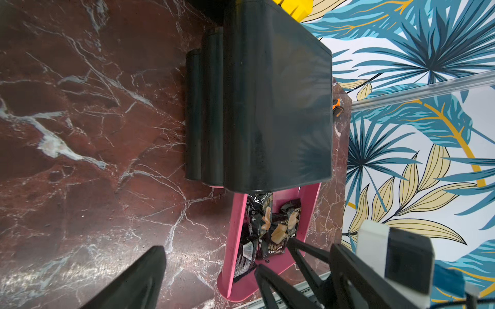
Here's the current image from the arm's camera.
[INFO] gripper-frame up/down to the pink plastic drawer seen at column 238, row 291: Down 17.1 cm
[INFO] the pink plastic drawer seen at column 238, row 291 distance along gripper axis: 6.7 cm
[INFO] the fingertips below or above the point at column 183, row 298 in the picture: Above
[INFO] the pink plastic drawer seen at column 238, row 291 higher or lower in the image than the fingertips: Lower
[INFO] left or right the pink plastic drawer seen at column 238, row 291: Left
